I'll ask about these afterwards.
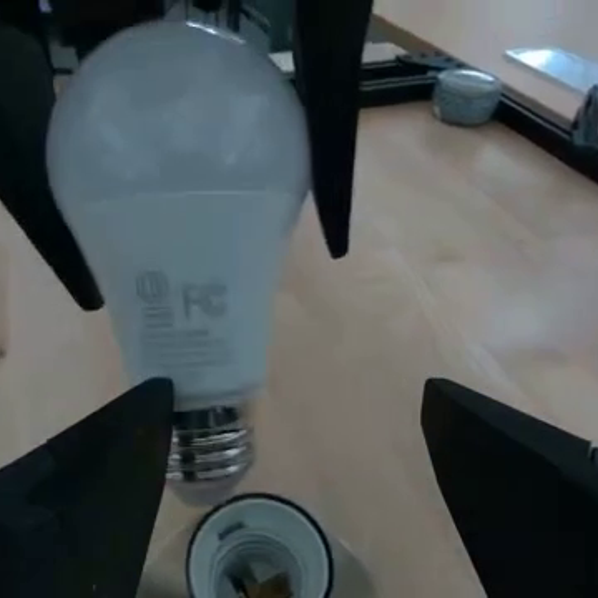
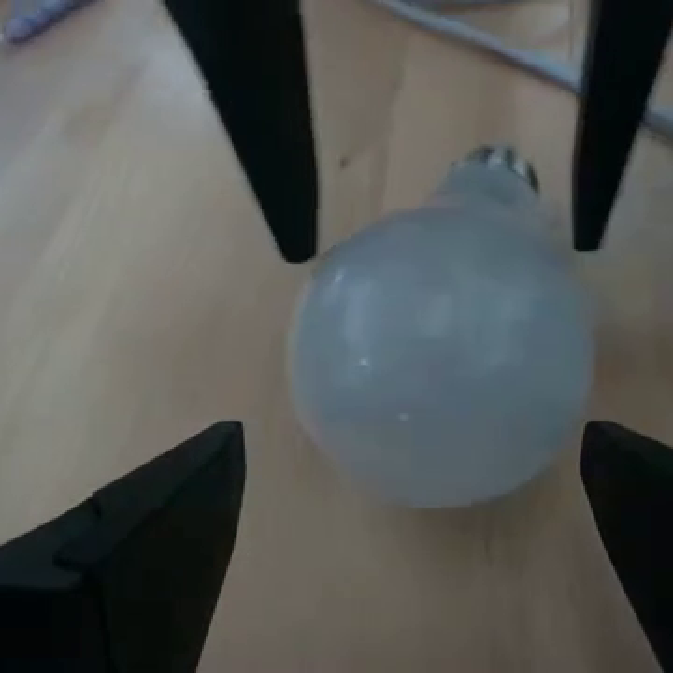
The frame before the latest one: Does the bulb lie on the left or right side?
left
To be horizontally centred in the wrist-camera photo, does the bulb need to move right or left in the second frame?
left
